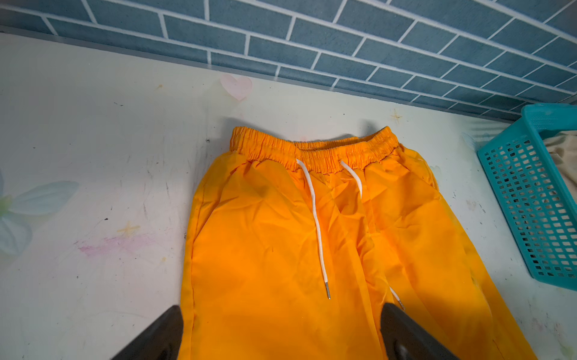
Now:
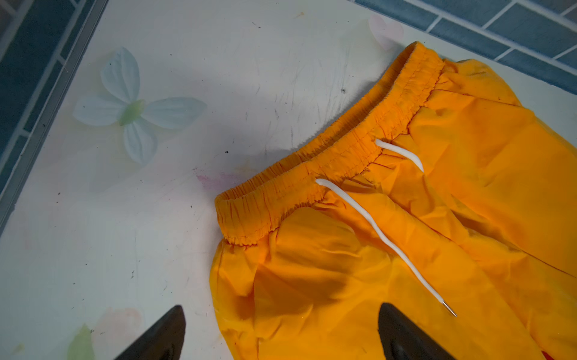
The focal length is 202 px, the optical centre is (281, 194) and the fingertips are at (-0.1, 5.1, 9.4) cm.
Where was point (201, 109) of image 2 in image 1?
[74, 188]
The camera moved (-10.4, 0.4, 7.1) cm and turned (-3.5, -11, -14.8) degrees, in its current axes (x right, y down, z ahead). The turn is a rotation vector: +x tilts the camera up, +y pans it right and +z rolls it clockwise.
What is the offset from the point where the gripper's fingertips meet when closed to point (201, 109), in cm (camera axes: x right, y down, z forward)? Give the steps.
In image 1: (74, 188)
Lens distortion: small
With the camera's turn undone = (74, 188) rotated by (3.5, 11, 14.8) degrees = (147, 137)
Disparity in x = 147 - 201 = -54 px
Pixels from centre = 147 - 281 = -134 px
Depth = (focal length * move right - pixels from centre * move ahead) / disparity = (202 * (-10.4) - (-134) * 7.1) / (-54) = (-2100.8 - (-951.4)) / (-54) = -1149.4 / (-54) = 21.3 cm
Right of the camera ≈ -8.4 cm
Down from the camera ≈ -8.5 cm
From the fingertips = (right, down, depth) - fingertips = (-8.4, -8.5, 21.3) - (-0.1, 5.1, 9.4) = (-8.3, -13.6, 11.9) cm
Between the fingers? no
